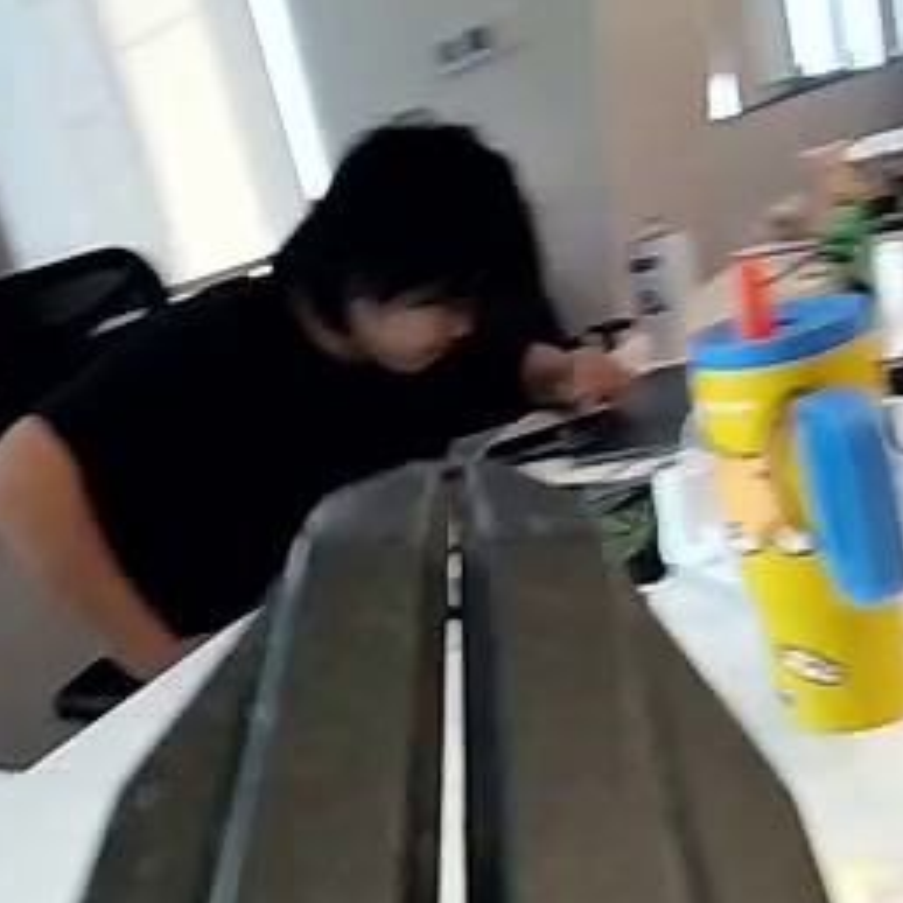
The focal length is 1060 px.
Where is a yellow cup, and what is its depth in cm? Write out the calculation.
Pixel: (813, 523)
Opposite edges: (778, 313), (833, 729)
Apparent size = √((833 − 778)² + (729 − 313)²) = 420 px
True size ≈ 18.7 cm
Depth = focal length × true size ÷ apparent size = 1060 × 18.7 ÷ 420 = 47.2 cm
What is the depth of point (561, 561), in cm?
7.5
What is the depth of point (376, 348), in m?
1.008
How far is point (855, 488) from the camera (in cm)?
42.1
